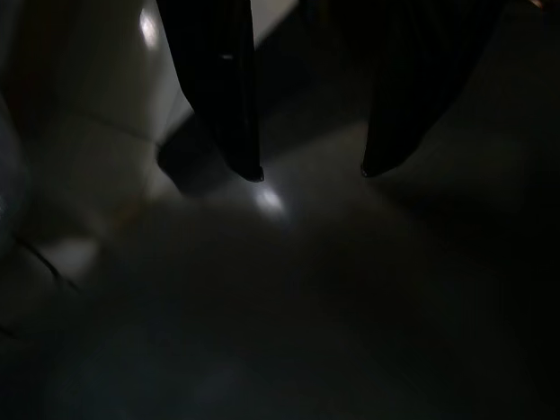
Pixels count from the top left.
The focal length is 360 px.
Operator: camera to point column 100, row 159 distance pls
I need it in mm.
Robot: ~838 millimetres
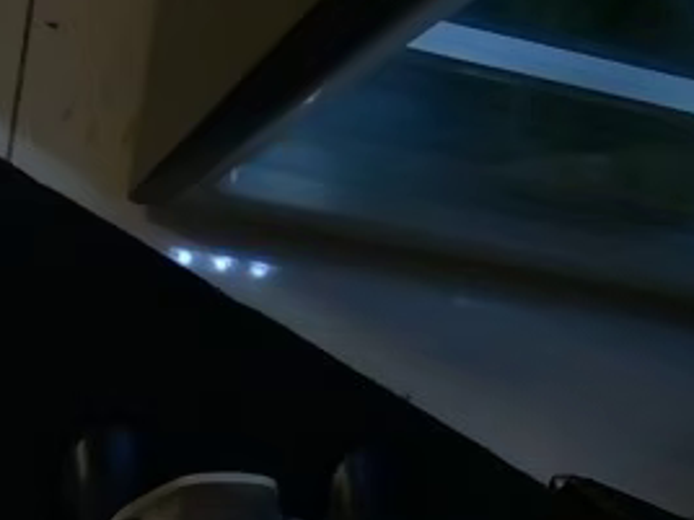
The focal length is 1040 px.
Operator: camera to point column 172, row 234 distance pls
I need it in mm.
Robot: ~632 millimetres
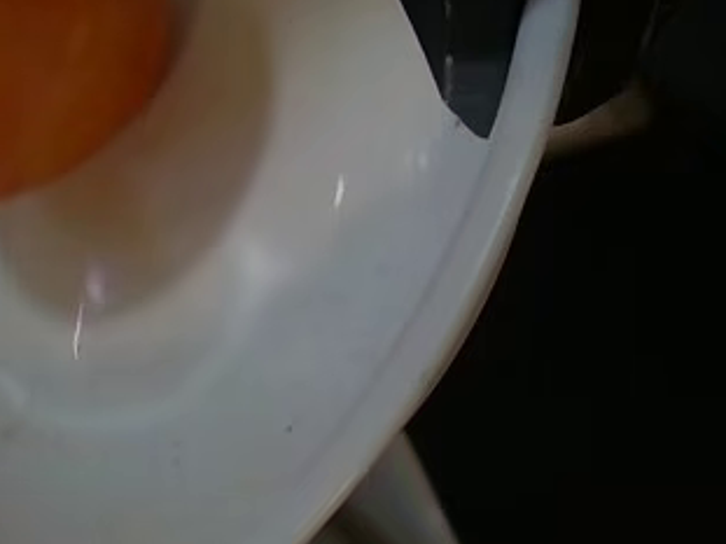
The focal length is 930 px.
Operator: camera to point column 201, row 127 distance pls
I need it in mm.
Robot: ~146 millimetres
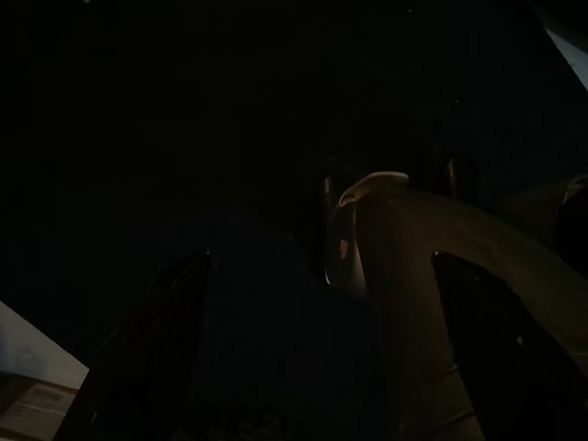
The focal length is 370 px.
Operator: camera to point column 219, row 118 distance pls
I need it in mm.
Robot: ~554 millimetres
